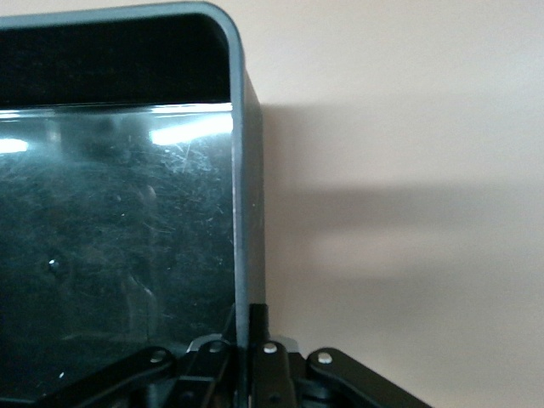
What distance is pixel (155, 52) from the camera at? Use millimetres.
135 millimetres
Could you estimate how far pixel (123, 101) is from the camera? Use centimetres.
21.6 centimetres
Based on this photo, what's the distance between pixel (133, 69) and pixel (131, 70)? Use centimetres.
0.1 centimetres
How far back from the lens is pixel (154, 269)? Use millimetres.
236 millimetres
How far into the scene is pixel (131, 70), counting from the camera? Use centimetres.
15.6 centimetres
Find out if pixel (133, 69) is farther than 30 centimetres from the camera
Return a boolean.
false
